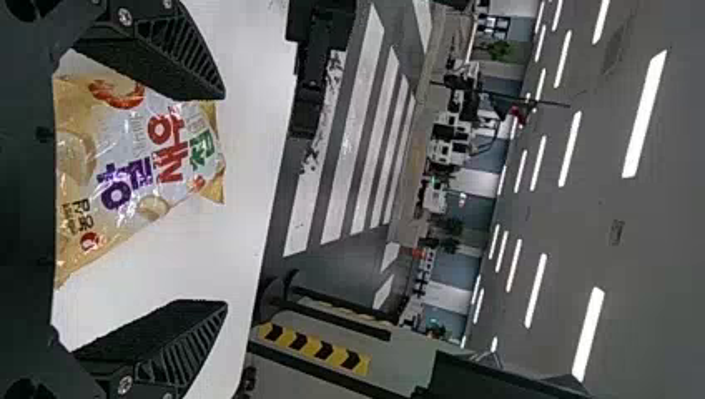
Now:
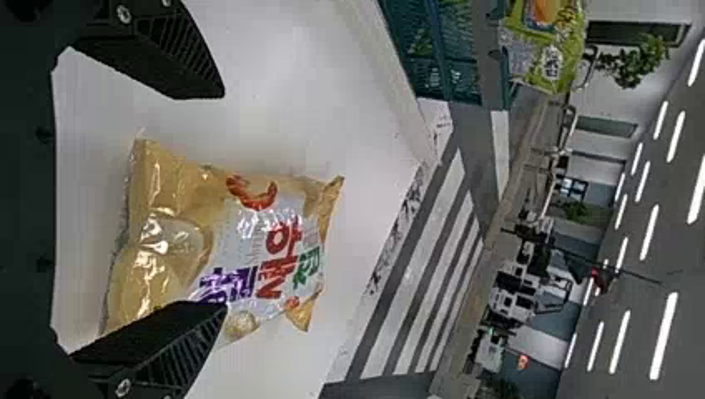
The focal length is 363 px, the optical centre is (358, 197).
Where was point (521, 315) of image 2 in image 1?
[457, 159]
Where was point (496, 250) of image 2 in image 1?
[428, 103]
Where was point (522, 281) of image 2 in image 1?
[456, 129]
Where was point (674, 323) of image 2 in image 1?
[577, 138]
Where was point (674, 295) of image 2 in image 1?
[578, 113]
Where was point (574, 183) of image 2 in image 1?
[497, 21]
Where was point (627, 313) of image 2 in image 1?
[544, 137]
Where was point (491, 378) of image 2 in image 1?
[439, 219]
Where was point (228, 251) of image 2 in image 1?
[113, 149]
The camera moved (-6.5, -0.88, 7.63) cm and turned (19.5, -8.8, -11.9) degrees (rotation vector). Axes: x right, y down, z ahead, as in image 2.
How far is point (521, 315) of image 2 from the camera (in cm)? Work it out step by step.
Match in image 1: (457, 159)
Lens distortion: small
Corrected for the turn = (457, 159) rotated by (-19.5, 8.8, 11.9) degrees = (518, 315)
Disparity in x = 518 - 521 = -3 px, too small to triangulate
Estimated depth: about 890.6 cm
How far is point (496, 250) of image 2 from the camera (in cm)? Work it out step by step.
Match in image 1: (428, 103)
Lens distortion: small
Corrected for the turn = (428, 103) rotated by (-19.5, 8.8, 11.9) degrees = (492, 249)
Disparity in x = 492 - 496 = -4 px, too small to triangulate
Estimated depth: about 650.7 cm
